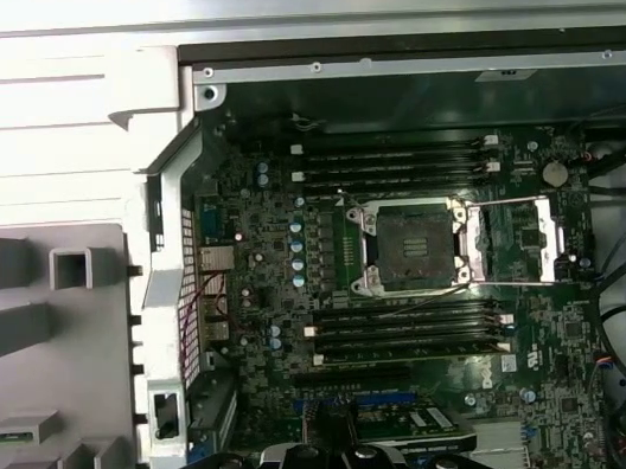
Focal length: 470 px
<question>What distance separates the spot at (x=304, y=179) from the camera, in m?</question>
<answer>Close to 0.355 m.</answer>
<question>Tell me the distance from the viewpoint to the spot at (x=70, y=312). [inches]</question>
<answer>About 14.5 in.</answer>
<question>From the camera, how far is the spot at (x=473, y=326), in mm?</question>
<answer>Close to 363 mm.</answer>
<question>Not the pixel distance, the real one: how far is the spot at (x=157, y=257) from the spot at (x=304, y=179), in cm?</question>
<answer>The distance is about 15.7 cm.</answer>
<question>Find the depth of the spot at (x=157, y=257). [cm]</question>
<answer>22.3 cm.</answer>
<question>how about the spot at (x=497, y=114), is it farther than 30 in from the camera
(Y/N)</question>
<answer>N</answer>
